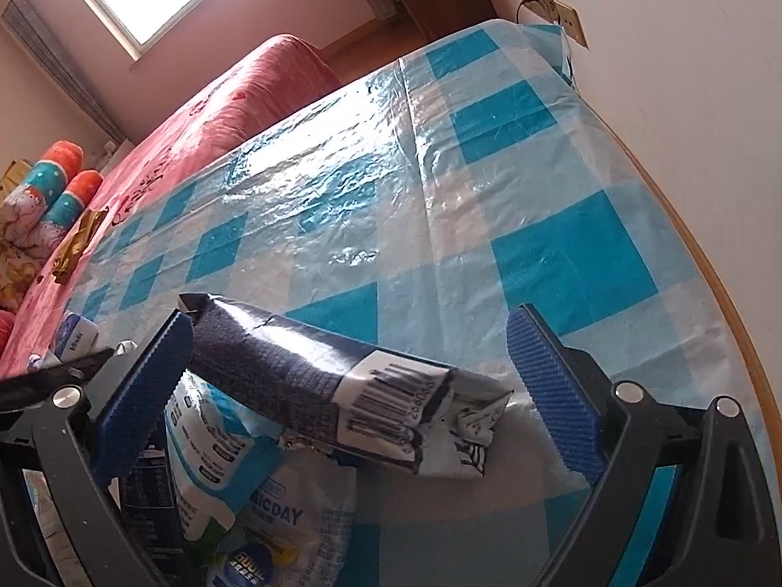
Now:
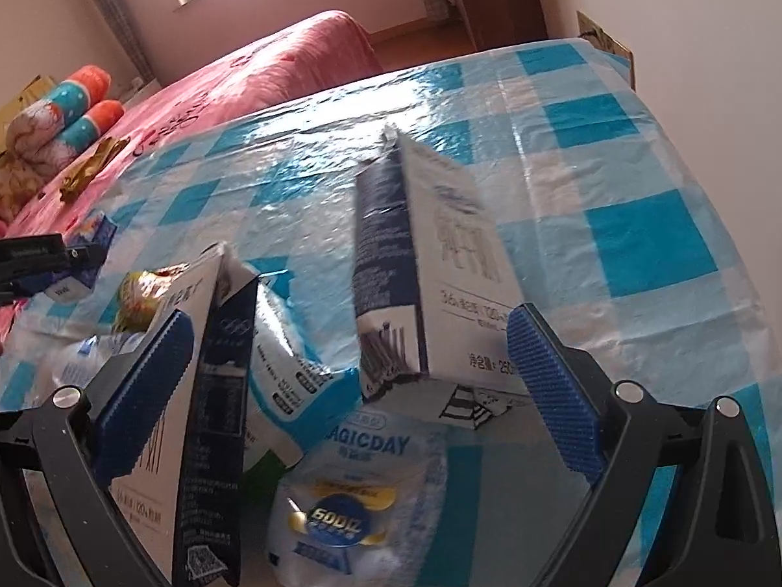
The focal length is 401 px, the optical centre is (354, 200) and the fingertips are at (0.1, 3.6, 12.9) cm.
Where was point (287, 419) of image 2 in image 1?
[216, 487]
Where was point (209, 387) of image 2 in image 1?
[140, 470]
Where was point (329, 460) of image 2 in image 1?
[249, 518]
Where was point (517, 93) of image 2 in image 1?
[425, 105]
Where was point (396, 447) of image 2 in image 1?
[290, 517]
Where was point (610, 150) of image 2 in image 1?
[524, 154]
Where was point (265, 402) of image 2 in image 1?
[194, 475]
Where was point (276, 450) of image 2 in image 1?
[215, 516]
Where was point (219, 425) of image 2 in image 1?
[155, 501]
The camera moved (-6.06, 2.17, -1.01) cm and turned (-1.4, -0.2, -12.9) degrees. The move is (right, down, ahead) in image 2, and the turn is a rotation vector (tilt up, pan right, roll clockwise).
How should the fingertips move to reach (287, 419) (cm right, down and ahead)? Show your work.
In image 1: (216, 487)
Lens distortion: too large to triangulate
Depth: about 12.6 cm
Right of the camera: about -2.4 cm
Down from the camera: about 7.8 cm
Offset = (right, down, depth) - fingertips = (-2.4, 7.8, 12.6) - (0.1, 3.6, 12.9) = (-2.5, 4.2, -0.3) cm
Between the fingers? no
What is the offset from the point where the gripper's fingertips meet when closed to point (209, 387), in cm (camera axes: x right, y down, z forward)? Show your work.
In image 1: (140, 470)
Lens distortion: too large to triangulate
Depth: about 11.7 cm
Right of the camera: about -4.8 cm
Down from the camera: about 6.2 cm
Offset = (right, down, depth) - fingertips = (-4.8, 6.2, 11.7) - (0.1, 3.6, 12.9) = (-4.9, 2.6, -1.2) cm
Between the fingers? no
